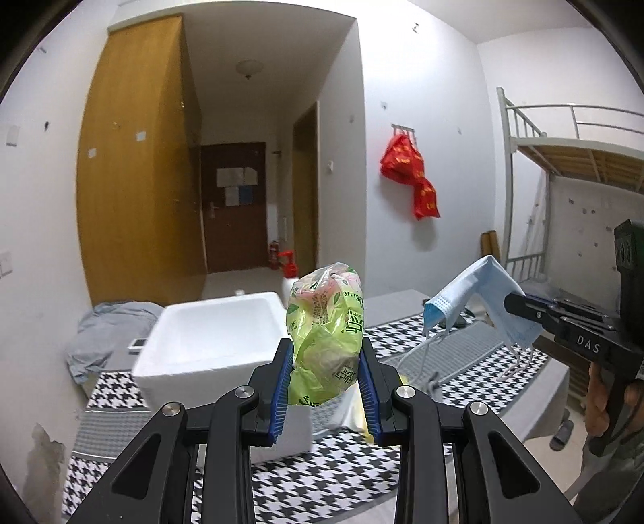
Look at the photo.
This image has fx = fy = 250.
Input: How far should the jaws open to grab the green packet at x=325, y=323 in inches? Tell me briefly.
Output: About 1.4 inches, judging by the image.
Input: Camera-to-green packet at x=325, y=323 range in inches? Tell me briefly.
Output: The depth is 4.4 inches.
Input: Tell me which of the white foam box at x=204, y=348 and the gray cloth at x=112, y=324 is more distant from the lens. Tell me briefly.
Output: My answer is the gray cloth.
